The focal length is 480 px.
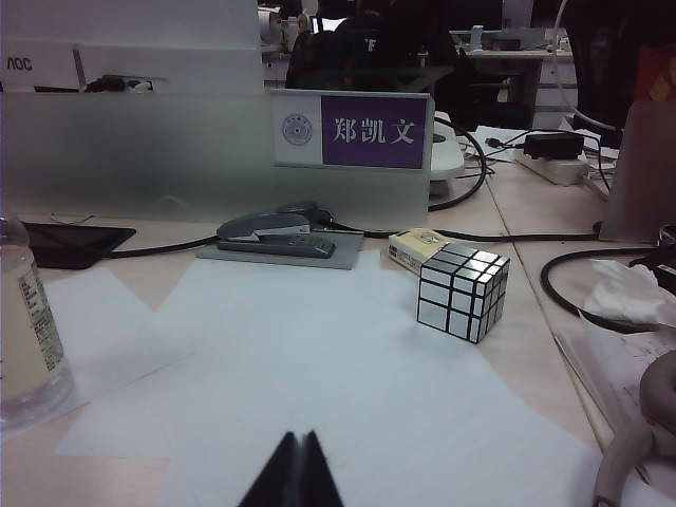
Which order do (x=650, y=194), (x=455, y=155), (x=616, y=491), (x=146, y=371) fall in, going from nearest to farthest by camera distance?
(x=616, y=491) < (x=146, y=371) < (x=650, y=194) < (x=455, y=155)

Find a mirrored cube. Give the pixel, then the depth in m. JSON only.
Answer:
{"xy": [462, 290], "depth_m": 0.387}

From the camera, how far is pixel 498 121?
3.382 m

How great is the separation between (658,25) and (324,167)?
1.455 ft

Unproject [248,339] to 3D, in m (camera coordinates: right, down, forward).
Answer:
(-0.081, 0.074, 0.407)

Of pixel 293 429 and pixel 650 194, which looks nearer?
pixel 293 429

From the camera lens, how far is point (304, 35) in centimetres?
300.6

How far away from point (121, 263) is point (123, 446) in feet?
0.907

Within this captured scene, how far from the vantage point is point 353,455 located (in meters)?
0.297

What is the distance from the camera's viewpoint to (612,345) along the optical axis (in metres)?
0.379

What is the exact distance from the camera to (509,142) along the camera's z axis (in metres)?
0.983

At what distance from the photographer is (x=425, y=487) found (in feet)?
0.910

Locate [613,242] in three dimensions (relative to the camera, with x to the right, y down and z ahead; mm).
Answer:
(321, -11, 576)

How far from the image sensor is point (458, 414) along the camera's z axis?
0.328 metres

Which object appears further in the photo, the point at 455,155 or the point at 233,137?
the point at 455,155

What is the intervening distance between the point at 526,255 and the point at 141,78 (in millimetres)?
605

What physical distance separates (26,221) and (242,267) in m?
0.350

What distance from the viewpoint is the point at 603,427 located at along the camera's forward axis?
0.317 m
